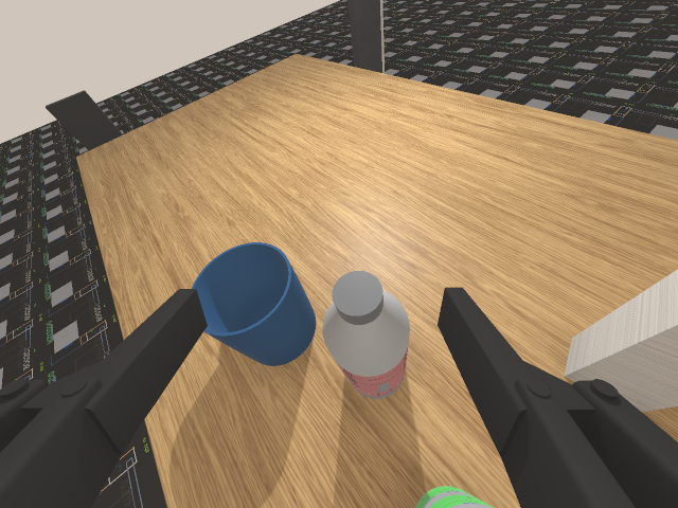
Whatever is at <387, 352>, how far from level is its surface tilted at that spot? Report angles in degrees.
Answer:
60
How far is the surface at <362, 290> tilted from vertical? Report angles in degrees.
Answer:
90
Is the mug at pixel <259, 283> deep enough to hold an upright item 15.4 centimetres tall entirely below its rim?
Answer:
no
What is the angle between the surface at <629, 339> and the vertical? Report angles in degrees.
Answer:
0
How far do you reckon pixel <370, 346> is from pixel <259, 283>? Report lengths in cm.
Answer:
19.9
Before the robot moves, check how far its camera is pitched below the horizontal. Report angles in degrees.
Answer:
52
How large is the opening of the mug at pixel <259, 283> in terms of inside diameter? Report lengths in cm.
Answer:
9.4
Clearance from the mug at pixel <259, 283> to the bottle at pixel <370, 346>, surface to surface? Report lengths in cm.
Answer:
4.4
